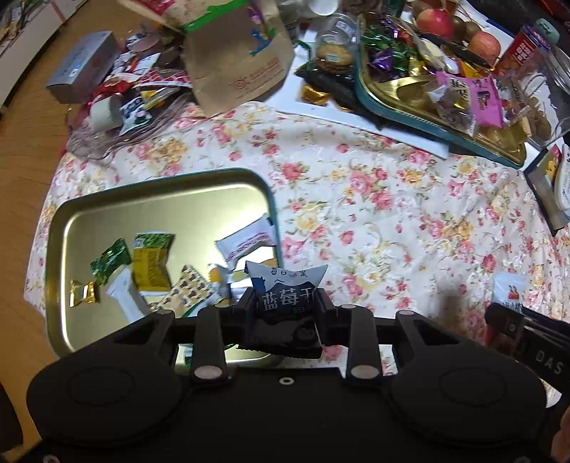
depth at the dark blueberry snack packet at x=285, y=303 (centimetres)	14.1
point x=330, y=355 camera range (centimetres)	25.0
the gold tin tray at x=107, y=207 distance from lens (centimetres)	28.3
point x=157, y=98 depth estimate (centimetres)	27.5
